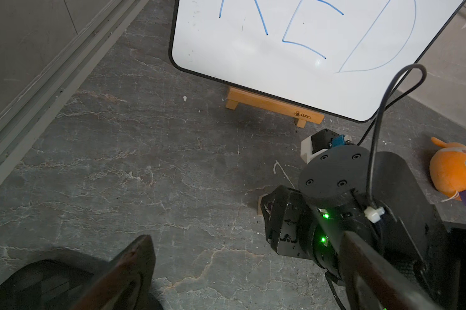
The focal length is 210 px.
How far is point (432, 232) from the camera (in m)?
0.131
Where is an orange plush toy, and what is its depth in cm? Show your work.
Position in the image: (455, 166)
Edge pixels: (456, 198), (459, 143)
Size in the image = √((459 - 456)² + (198 - 143)²) = 55 px
Actual size ≈ 12.2 cm
Distance = focal length · actual size / size in the image = 210 · 12.2 / 55 = 46.6 cm
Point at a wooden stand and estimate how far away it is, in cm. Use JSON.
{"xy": [239, 96], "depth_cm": 35.9}
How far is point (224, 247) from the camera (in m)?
0.310
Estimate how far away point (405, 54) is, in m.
0.364
